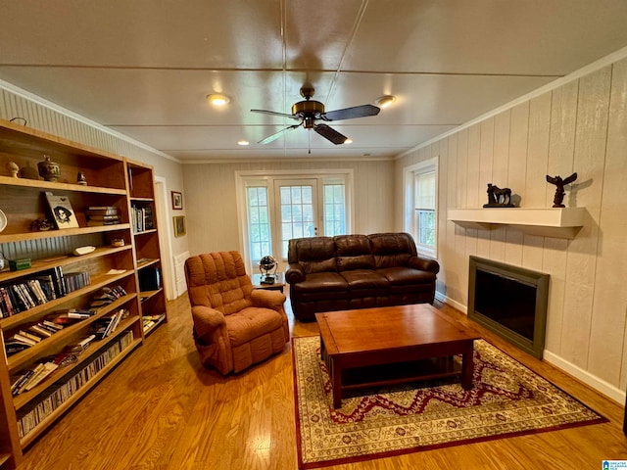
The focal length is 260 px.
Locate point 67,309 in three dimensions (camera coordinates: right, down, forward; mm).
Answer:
(-2058, 626, 2164)

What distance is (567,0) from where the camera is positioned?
1269mm

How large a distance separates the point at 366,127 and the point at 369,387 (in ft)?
9.28

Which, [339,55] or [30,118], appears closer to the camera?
[339,55]

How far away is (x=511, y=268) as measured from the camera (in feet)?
8.56

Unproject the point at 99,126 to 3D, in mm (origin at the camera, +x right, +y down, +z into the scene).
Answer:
(-2317, -1172, 2805)

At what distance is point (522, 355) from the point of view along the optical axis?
2432 millimetres

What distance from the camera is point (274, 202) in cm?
516

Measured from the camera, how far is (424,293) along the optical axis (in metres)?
3.44

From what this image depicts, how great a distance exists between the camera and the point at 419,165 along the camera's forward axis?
433 cm

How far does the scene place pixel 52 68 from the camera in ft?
5.54

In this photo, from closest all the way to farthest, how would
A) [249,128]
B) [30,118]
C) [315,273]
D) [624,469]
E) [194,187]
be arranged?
[624,469]
[30,118]
[249,128]
[315,273]
[194,187]

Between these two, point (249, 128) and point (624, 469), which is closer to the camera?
point (624, 469)

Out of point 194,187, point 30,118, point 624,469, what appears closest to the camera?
point 624,469

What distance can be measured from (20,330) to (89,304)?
25.6 inches

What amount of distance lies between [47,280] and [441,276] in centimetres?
437

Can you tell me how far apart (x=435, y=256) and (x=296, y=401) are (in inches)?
122

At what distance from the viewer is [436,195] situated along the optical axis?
390 cm

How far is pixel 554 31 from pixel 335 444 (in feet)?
9.01

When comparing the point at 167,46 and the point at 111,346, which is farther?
the point at 111,346

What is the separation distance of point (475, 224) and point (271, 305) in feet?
8.29

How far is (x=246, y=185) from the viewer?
16.6 ft

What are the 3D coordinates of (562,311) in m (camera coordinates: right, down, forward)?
(2.11, 0.65, 2.19)
